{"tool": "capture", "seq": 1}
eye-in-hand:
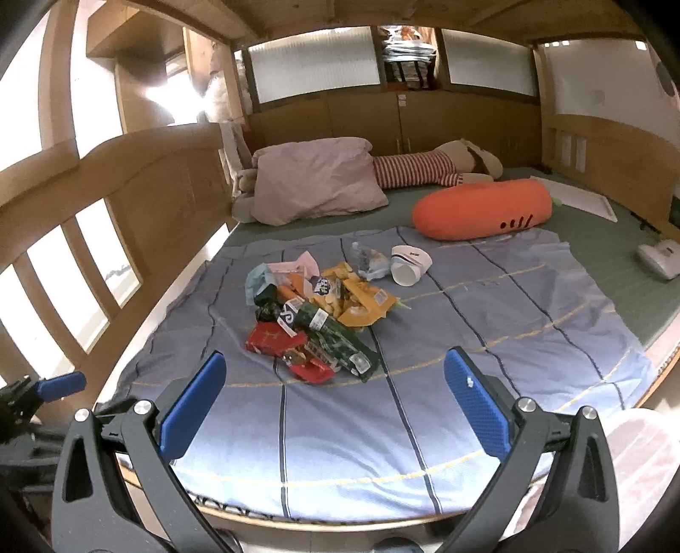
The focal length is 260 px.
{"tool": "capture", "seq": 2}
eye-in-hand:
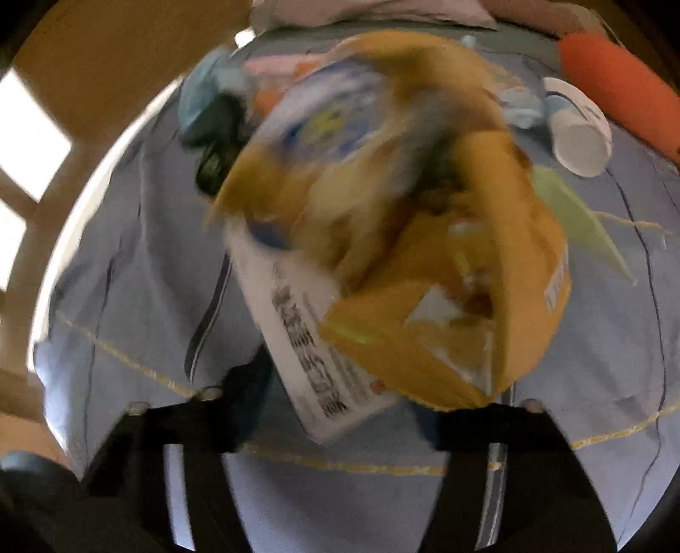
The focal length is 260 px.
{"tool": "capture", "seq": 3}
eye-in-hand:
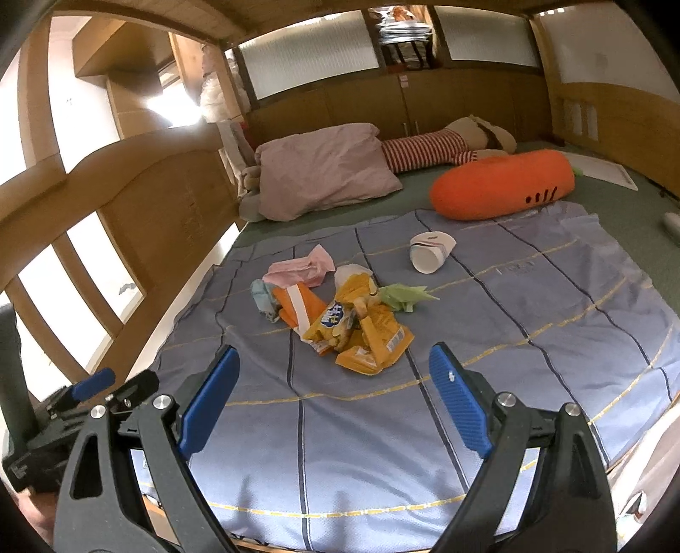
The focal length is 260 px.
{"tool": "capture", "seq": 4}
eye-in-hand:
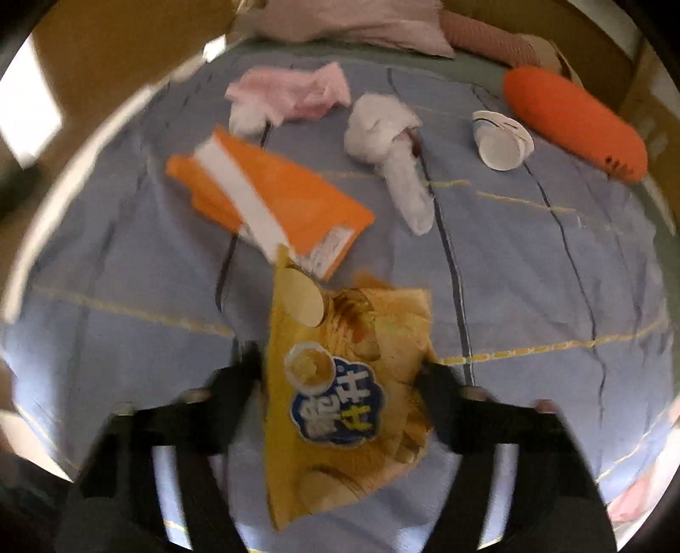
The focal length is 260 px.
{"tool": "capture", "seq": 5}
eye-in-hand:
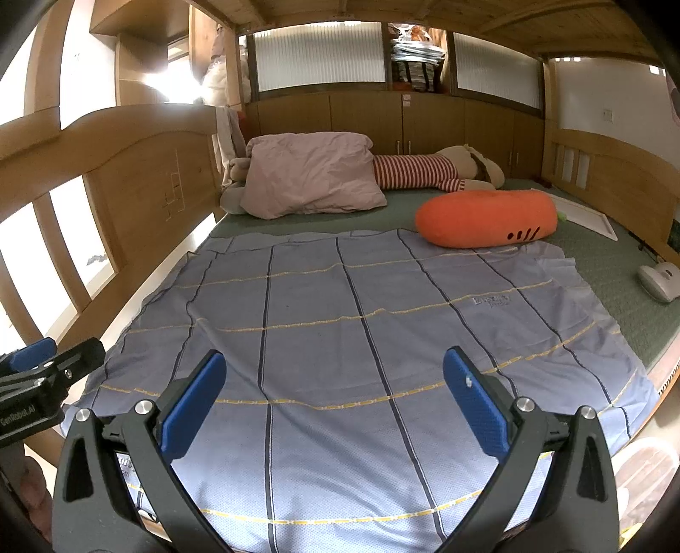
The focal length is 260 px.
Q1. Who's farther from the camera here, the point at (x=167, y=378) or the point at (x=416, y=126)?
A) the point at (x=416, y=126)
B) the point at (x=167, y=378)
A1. A) the point at (x=416, y=126)

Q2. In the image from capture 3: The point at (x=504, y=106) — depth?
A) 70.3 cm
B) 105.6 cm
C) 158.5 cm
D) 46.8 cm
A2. B) 105.6 cm

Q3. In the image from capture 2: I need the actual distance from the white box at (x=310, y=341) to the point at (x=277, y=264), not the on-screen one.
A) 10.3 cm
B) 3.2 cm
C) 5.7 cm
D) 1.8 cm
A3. B) 3.2 cm

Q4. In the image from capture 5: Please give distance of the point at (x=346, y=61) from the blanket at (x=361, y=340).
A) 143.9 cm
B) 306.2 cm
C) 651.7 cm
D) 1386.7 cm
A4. A) 143.9 cm

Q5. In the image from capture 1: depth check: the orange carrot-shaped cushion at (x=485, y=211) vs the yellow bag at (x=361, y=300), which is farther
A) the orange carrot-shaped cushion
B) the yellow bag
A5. A) the orange carrot-shaped cushion

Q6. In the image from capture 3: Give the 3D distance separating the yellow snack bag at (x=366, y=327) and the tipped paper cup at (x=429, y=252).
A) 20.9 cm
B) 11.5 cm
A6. A) 20.9 cm

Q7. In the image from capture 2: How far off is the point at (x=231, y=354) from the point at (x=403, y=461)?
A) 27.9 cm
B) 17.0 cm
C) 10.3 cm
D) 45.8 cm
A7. C) 10.3 cm

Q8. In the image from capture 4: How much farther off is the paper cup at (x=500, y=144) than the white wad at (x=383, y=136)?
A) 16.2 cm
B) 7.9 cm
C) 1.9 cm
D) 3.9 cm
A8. D) 3.9 cm

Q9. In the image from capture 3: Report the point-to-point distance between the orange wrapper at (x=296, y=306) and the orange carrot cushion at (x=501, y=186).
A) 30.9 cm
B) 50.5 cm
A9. B) 50.5 cm

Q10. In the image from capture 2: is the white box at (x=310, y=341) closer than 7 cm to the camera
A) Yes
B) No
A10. B) No

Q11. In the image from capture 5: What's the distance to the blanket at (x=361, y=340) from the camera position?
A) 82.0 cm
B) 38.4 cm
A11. B) 38.4 cm

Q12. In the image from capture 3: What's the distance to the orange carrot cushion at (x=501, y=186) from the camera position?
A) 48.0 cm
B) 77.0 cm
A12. A) 48.0 cm

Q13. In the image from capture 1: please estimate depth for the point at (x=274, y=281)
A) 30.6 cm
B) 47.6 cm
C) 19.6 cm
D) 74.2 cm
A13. B) 47.6 cm

